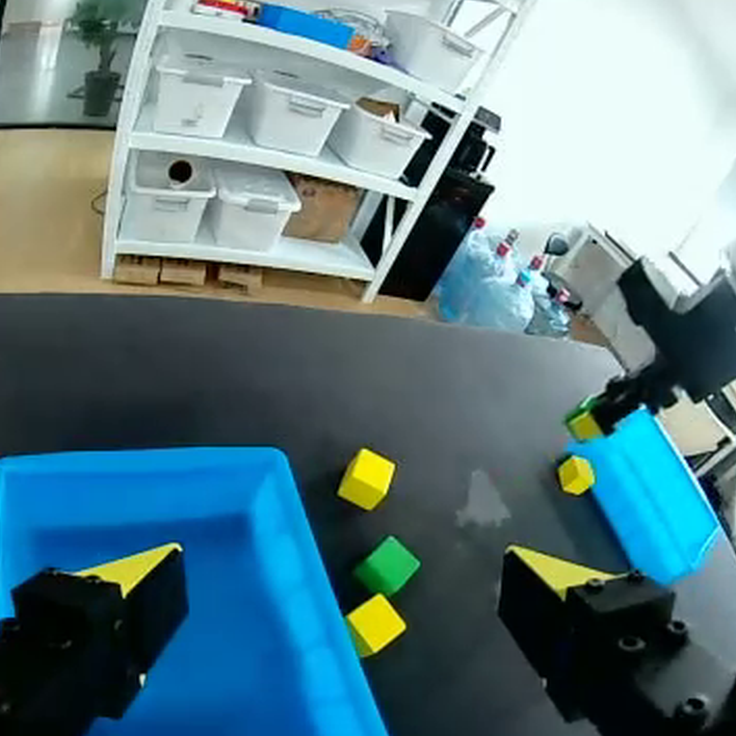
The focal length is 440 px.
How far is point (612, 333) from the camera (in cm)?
289.3
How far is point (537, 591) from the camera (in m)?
0.084
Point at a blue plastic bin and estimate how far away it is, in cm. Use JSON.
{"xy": [651, 500], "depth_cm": 38.7}
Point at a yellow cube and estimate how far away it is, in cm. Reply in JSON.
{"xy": [366, 483], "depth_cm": 31.7}
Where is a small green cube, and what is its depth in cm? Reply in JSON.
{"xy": [389, 566], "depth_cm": 27.8}
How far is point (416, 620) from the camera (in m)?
0.285
